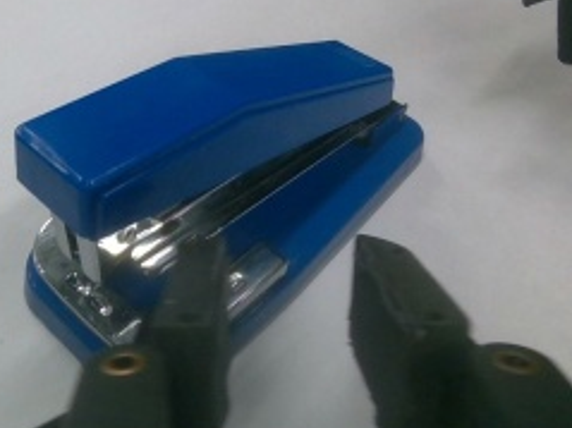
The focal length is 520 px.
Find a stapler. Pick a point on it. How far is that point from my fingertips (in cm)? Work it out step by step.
Where the fingertips would meet: pixel (284, 283), depth ≈ 11.4 cm
Stapler: pixel (252, 147), depth ≈ 11.4 cm
Ahead = object depth - fingertip depth = 11.4 - 11.4 = 0.0 cm
Right of the fingertips ≈ -0.7 cm
Down from the fingertips ≈ -3.0 cm
Total distance = √(ahead² + right² + down²) = √(0.0² + (-0.7)² + (-3.0)²) = 3.1 cm
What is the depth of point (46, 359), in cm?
12.6
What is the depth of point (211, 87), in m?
0.108
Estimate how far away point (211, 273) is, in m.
0.087
